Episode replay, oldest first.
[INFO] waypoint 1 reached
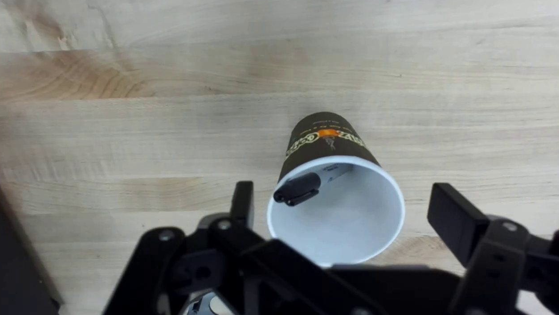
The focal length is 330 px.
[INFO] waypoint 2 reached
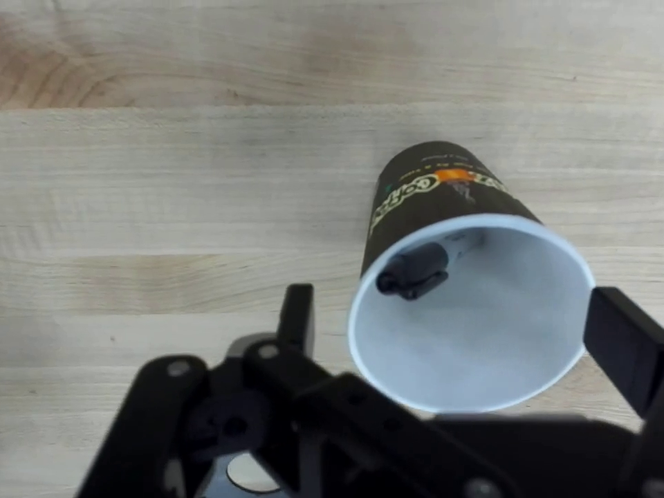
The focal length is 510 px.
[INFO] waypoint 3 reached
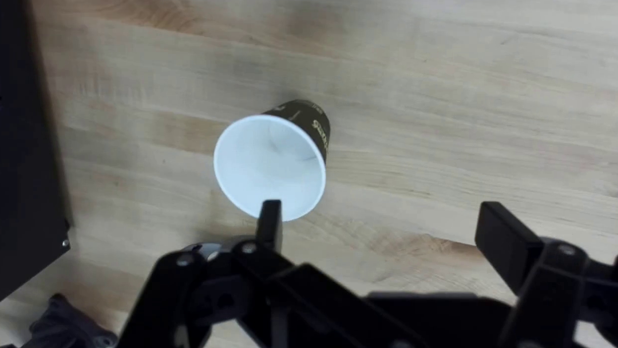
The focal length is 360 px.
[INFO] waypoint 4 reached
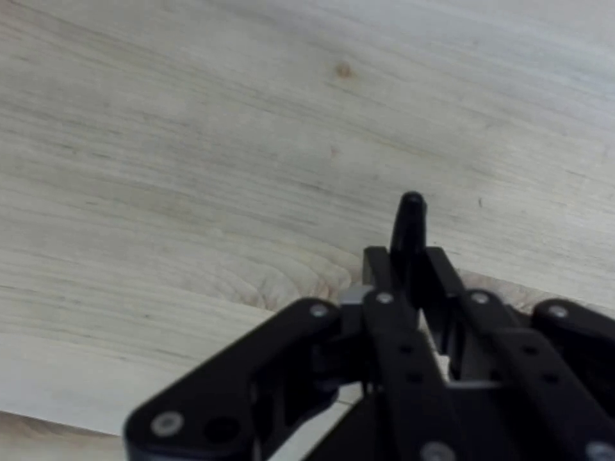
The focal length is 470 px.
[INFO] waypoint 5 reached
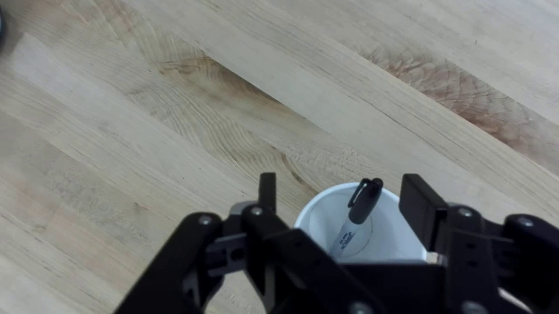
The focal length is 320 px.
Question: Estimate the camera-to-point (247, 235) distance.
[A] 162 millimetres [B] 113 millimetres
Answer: B

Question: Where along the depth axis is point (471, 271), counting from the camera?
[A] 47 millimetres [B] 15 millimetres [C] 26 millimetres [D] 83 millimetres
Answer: D

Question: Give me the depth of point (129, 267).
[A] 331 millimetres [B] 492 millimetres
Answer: A

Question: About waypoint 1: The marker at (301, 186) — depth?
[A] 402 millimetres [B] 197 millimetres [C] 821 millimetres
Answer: B

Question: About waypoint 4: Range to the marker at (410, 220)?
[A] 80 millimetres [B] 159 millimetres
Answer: B

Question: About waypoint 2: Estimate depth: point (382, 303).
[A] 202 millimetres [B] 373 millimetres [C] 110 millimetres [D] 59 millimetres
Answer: A

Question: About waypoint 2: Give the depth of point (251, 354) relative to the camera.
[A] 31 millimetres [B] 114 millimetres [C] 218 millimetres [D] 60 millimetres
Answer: B

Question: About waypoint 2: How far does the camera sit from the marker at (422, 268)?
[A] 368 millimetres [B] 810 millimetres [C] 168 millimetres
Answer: C

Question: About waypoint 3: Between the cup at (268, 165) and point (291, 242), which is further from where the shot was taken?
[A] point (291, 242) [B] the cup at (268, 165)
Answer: A

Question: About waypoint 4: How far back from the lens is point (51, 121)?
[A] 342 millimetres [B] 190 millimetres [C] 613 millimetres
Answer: B

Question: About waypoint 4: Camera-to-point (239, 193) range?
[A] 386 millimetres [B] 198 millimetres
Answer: B

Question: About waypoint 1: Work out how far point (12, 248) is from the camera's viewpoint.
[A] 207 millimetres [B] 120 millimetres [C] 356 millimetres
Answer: C

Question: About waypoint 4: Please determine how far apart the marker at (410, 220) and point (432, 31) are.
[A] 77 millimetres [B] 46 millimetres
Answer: A

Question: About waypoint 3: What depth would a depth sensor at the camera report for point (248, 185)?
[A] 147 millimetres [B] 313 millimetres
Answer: B

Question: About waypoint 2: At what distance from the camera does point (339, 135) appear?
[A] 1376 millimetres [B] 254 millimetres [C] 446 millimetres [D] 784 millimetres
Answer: B

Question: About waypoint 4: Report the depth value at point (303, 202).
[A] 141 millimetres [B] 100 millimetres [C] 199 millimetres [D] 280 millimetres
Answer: C

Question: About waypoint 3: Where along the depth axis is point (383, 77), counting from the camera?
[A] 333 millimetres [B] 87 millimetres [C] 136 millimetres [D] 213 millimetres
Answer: A

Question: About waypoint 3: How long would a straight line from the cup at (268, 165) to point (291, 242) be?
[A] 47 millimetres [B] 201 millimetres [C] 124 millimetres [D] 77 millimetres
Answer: C

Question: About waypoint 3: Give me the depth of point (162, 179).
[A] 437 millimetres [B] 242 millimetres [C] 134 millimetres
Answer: A

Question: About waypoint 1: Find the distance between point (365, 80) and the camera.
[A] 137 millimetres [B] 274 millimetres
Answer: B

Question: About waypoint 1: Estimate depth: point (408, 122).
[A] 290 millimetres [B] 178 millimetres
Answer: A

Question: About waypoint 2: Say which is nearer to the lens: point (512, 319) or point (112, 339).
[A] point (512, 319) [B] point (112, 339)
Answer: A

